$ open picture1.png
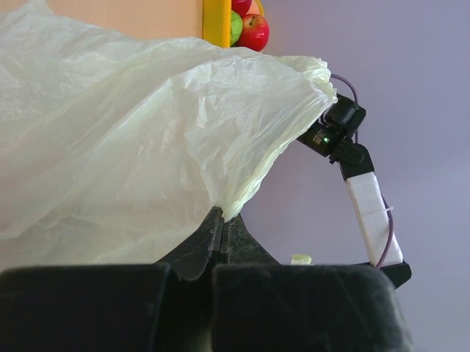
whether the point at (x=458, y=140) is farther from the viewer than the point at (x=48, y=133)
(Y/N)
Y.
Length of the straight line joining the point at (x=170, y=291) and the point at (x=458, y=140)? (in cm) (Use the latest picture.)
80.2cm.
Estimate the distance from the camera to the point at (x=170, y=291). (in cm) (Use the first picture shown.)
4.1cm.
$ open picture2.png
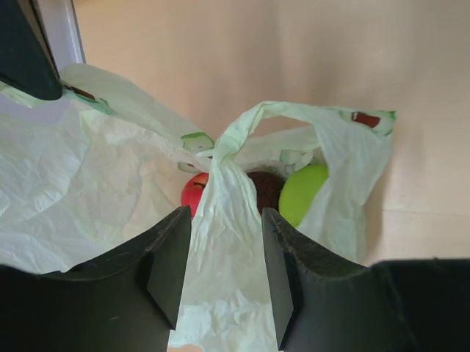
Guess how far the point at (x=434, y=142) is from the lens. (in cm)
27.3cm.
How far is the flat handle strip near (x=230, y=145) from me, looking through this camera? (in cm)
21.9cm.
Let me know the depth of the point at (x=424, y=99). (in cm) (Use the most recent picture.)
26.9cm.
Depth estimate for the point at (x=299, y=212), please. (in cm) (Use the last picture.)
32.0cm.
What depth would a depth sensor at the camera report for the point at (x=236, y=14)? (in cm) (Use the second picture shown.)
35.5cm.
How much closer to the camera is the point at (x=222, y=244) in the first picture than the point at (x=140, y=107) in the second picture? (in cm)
11.7cm.
